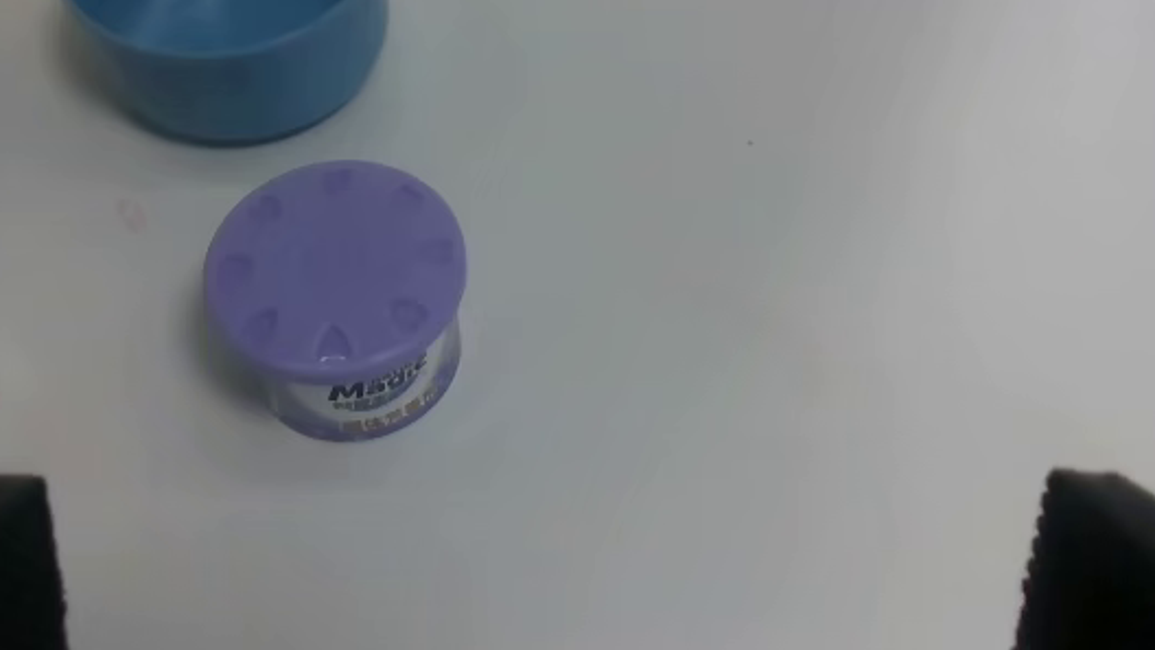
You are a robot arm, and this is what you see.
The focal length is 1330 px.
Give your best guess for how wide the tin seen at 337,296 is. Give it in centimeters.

7.4 centimeters

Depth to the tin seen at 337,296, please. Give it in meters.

0.384 meters

